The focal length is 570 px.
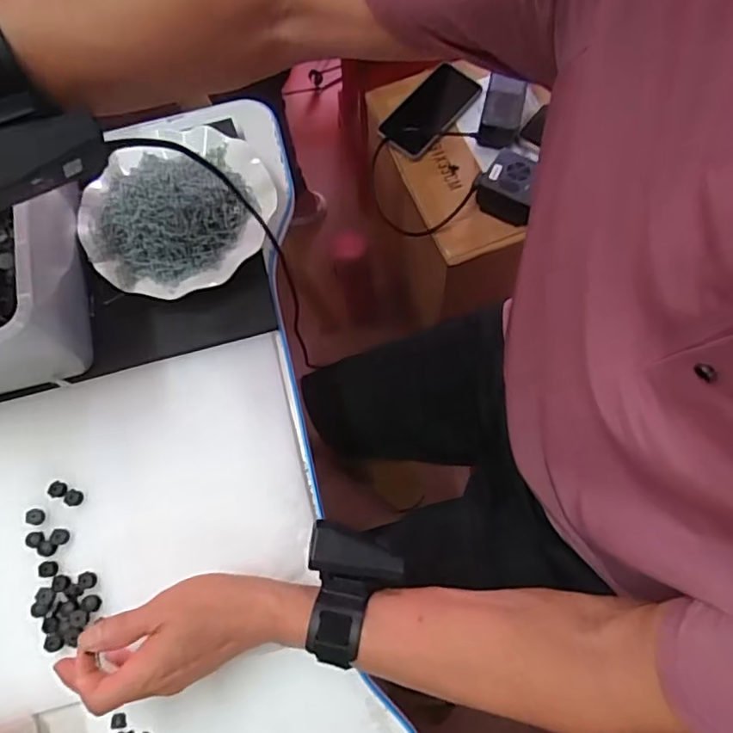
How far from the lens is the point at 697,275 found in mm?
259

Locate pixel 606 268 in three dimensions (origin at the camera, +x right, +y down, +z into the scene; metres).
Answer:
(0.131, -0.053, 0.312)

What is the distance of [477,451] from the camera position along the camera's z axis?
0.64 meters

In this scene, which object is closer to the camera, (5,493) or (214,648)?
(214,648)

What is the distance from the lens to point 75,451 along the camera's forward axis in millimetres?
514

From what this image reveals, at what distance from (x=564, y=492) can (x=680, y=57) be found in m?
0.31

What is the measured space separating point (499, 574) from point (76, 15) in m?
0.52

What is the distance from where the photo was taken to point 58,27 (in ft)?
0.97

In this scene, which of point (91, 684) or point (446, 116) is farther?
point (446, 116)

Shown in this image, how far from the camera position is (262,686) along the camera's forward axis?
455mm

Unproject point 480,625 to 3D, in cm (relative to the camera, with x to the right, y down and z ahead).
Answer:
(7.4, 16.8, 37.1)

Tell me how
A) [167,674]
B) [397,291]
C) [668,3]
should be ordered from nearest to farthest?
[668,3], [167,674], [397,291]

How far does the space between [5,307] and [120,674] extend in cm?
31.4

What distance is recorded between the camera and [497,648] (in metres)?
0.36

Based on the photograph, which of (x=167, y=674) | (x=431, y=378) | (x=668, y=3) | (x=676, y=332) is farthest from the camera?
(x=431, y=378)

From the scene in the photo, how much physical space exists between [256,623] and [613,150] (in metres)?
0.37

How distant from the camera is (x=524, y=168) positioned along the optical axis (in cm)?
76.6

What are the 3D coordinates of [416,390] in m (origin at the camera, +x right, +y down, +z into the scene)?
(0.057, 0.027, 0.652)

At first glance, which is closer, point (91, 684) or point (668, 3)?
point (668, 3)

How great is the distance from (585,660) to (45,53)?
17.70 inches

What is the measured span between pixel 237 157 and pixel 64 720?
1.694 ft

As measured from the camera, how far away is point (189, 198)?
51.8cm

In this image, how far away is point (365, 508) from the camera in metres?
1.08
